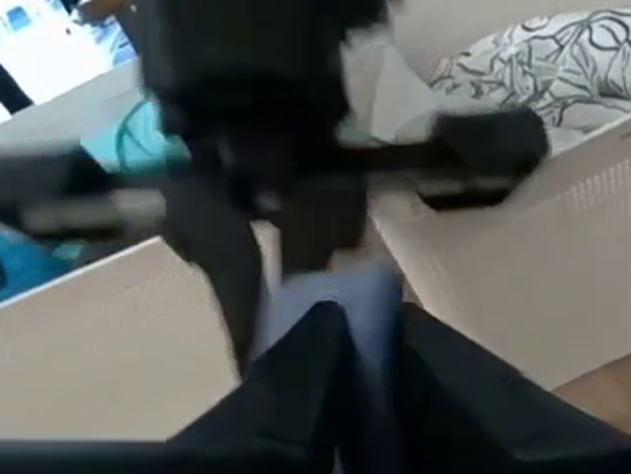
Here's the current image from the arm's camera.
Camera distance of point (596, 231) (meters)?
Approximately 0.295 m.
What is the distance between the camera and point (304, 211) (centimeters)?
Approximately 18.6 cm.
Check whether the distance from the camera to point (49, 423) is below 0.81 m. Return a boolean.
True
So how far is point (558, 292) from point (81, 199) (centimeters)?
Approximately 25.5 cm.
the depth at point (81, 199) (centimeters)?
Approximately 18.9 cm.
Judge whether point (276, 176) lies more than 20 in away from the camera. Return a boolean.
False
